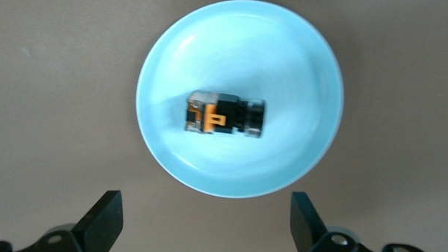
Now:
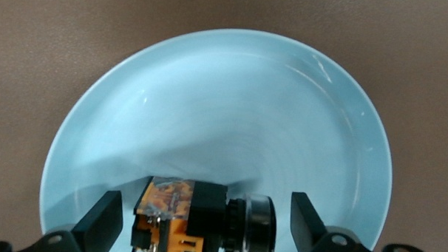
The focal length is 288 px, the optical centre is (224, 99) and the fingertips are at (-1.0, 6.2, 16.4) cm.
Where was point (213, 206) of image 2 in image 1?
[230, 100]
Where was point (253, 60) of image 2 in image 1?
[255, 19]
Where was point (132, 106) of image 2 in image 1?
[183, 48]
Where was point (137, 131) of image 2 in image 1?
[187, 62]
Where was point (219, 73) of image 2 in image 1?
[234, 27]
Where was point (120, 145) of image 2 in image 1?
[177, 72]
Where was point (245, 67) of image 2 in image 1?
[250, 23]
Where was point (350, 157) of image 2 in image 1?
[317, 80]
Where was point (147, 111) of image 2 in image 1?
[192, 50]
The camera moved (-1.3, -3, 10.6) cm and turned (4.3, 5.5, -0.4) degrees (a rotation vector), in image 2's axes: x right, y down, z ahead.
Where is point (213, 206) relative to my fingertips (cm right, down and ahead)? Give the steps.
In image 1: (230, 100)
Lens distortion: small
With the camera's turn undone = (230, 100) rotated by (-4.3, -5.5, 0.4) degrees = (202, 122)
Parallax in y = 122 - 206 = -84 px
Pixels from centre = 122 - 99 = 23 px
Depth = (focal length * move down - pixels from centre * move ahead) / parallax = (288 * (-3) - 23 * 10.6) / (-84) = (-864 - 243.8) / (-84) = -1107.8 / (-84) = 13.2 cm
Right of the camera = (x - centre x) * depth / focal length = (213 - 224) * 13.2 / 288 = -0.5 cm
Down from the camera = (y - centre y) * depth / focal length = (206 - 99) * 13.2 / 288 = 4.9 cm
Offset = (right, down, depth) - fingertips = (-0.5, 4.9, 13.2) - (-1.0, 6.2, 16.4) = (0.5, -1.3, -3.2) cm
Between the fingers? maybe
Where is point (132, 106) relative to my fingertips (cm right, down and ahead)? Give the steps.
In image 1: (183, 48)
Lens distortion: small
With the camera's turn undone = (183, 48) rotated by (-4.3, -5.5, 0.4) degrees = (155, 69)
Parallax in y = 69 - 106 = -37 px
Pixels from centre = 69 - 99 = -30 px
Depth = (focal length * move down - pixels from centre * move ahead) / parallax = (288 * (-3) - (-30) * 10.6) / (-37) = (-864 - (-318)) / (-37) = -546 / (-37) = 14.8 cm
Right of the camera = (x - centre x) * depth / focal length = (132 - 224) * 14.8 / 288 = -4.7 cm
Down from the camera = (y - centre y) * depth / focal length = (106 - 99) * 14.8 / 288 = 0.4 cm
Offset = (right, down, depth) - fingertips = (-4.7, 0.4, 14.8) - (-1.0, 6.2, 16.4) = (-3.7, -5.8, -1.6) cm
Between the fingers? no
